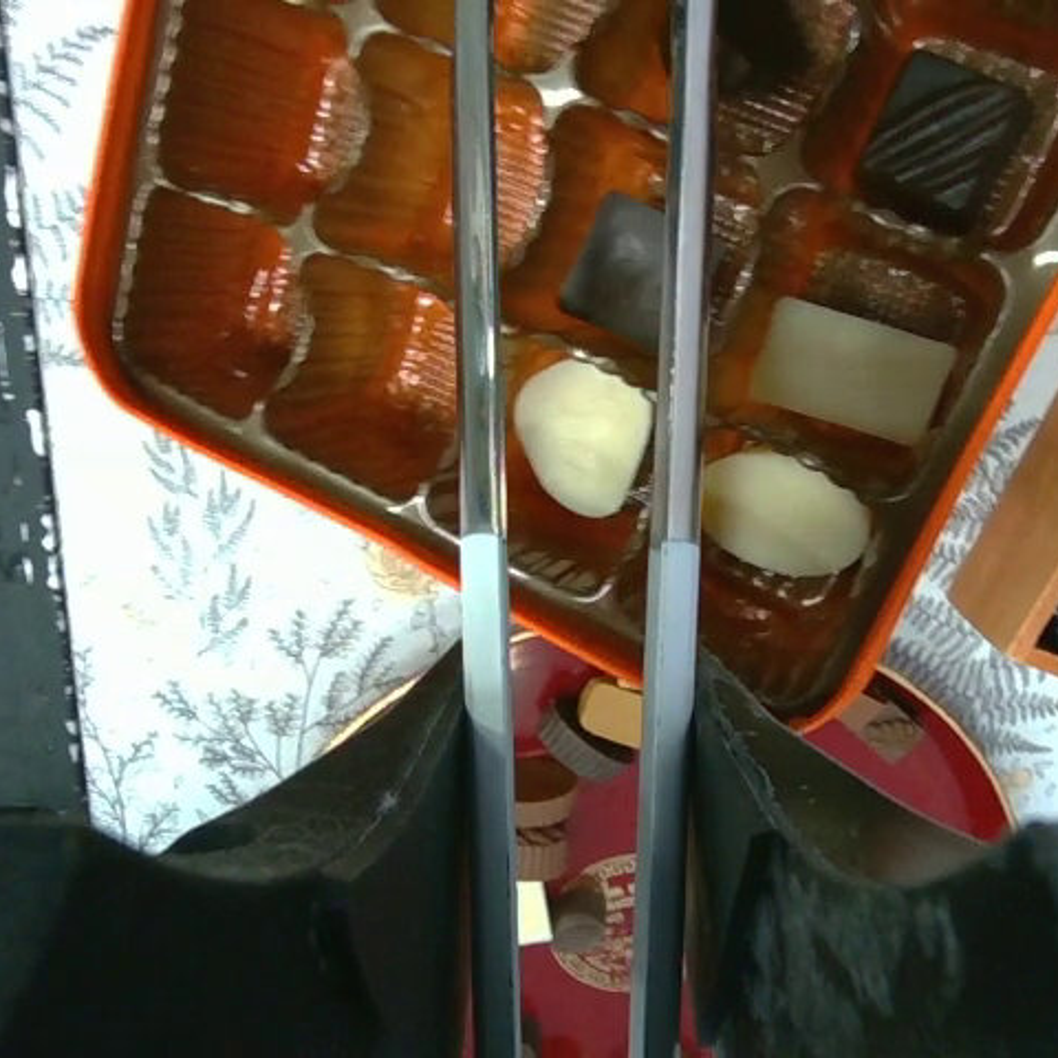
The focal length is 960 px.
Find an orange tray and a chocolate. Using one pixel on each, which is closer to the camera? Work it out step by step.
Orange tray: at (270, 236), depth ≈ 21.5 cm
Chocolate: at (957, 115), depth ≈ 16.8 cm
Compare the depths: 16.8 < 21.5
Closer: chocolate
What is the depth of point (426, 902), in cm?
9.5
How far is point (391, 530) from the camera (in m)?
0.19
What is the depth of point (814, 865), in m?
0.06
